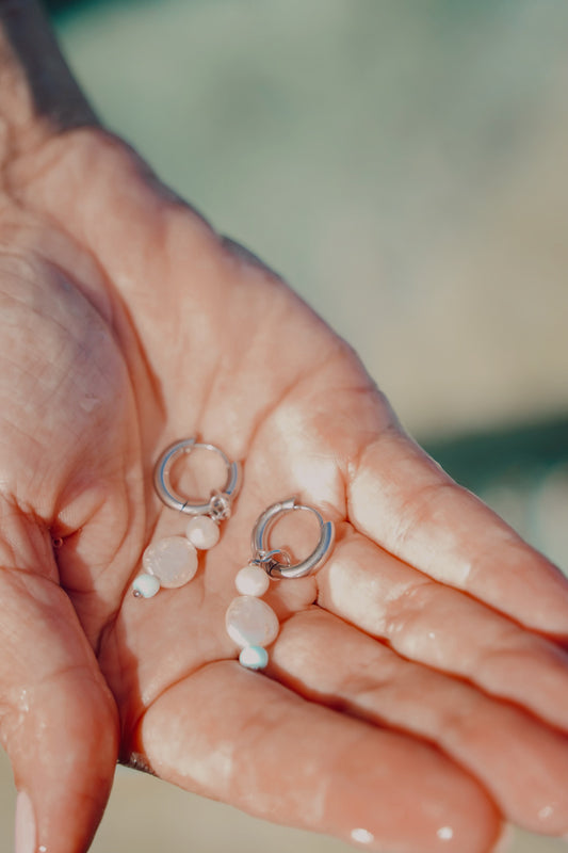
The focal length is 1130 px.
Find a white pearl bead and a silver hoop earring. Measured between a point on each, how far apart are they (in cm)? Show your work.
White pearl bead: pixel (171, 561), depth ≈ 19.7 cm
Silver hoop earring: pixel (257, 581), depth ≈ 19.5 cm
Offset across the image ≈ 1.5 cm
Depth offset = 19.7 - 19.5 = 0.2 cm
Total distance = √(offset across the image² + depth offset²) = √(1.5² + 0.2²) = 1.5 cm
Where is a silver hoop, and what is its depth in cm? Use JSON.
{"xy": [216, 496], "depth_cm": 21.3}
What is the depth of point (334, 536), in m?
0.199
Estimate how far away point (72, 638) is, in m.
0.174
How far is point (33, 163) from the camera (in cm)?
25.1
